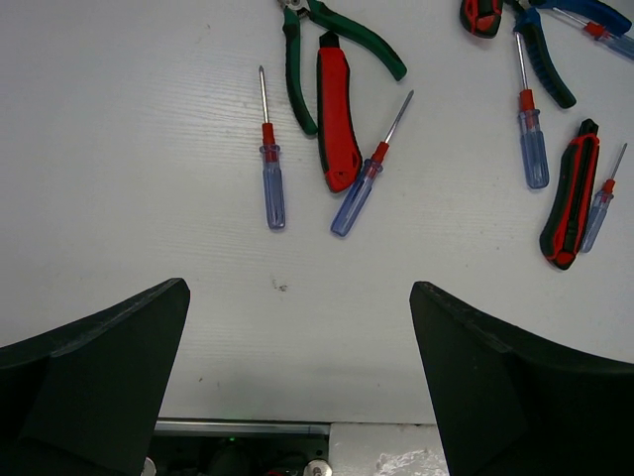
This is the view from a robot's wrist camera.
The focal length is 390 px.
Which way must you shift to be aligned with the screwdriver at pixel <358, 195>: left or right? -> right
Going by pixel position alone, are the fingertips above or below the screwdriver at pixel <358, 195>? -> below
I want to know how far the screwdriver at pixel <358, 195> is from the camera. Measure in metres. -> approx. 0.380 m
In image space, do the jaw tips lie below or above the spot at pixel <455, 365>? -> above
